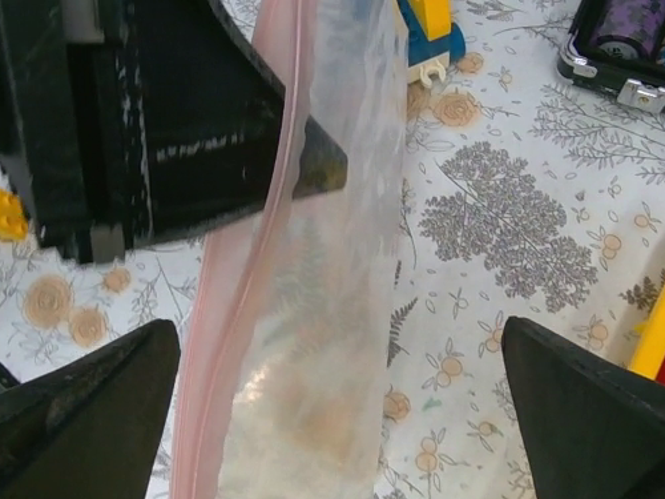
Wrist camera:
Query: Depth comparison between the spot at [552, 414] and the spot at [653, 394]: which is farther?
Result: spot at [552, 414]
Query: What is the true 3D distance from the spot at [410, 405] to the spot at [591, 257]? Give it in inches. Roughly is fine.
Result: 6
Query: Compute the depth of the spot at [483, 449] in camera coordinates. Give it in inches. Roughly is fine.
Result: 14
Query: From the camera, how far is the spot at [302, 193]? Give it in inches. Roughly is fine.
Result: 7
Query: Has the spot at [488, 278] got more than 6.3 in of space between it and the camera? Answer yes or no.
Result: yes
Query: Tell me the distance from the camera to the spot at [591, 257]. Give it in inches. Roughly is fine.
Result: 15
